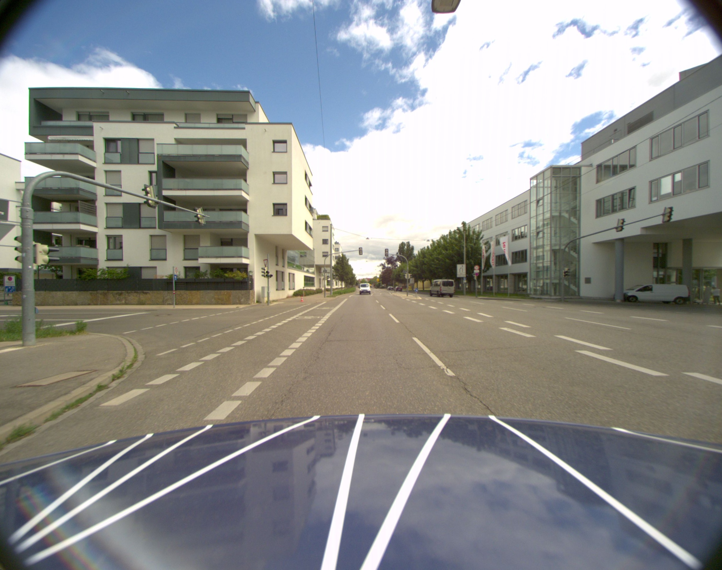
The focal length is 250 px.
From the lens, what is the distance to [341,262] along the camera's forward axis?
5010 cm

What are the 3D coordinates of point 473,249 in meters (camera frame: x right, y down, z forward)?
(17.63, -6.14, 40.30)

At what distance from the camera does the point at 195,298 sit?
21676 mm

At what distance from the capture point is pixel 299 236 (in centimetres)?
2551

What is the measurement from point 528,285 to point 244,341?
41.6m

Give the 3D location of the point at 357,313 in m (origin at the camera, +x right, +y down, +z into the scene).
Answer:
(-0.29, 1.51, 15.12)

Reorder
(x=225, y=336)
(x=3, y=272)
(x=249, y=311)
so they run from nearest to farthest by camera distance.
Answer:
(x=225, y=336) < (x=249, y=311) < (x=3, y=272)

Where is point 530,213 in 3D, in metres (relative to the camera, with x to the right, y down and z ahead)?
(24.48, -10.82, 36.89)

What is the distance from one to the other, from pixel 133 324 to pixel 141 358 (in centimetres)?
775

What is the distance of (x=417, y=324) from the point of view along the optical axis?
9.34 meters

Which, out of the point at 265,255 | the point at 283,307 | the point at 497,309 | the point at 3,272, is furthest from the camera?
the point at 3,272

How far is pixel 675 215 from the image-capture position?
66.2 ft

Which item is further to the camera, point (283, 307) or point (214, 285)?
point (214, 285)

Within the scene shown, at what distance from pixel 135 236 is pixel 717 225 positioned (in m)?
52.0

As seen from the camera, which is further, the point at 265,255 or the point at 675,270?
the point at 675,270

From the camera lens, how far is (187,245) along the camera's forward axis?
2286cm

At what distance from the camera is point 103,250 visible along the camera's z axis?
2255 cm

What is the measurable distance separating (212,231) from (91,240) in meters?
12.3

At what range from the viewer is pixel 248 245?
971 inches

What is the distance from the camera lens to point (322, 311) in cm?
1647

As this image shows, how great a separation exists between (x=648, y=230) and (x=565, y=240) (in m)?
5.93

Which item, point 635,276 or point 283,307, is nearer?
point 283,307

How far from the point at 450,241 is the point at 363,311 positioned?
3881cm
